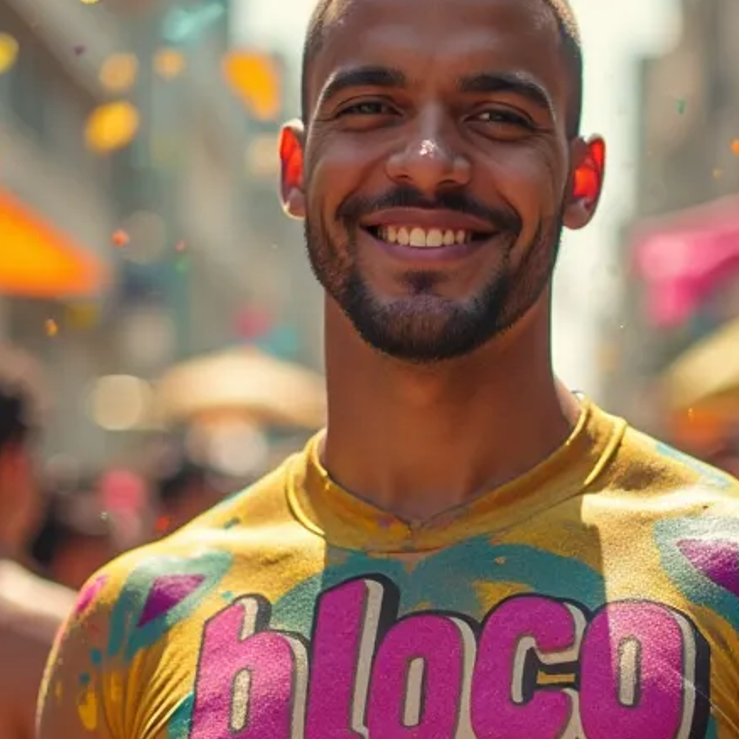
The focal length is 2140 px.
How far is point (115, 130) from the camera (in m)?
4.047
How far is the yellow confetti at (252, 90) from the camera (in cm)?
398.0
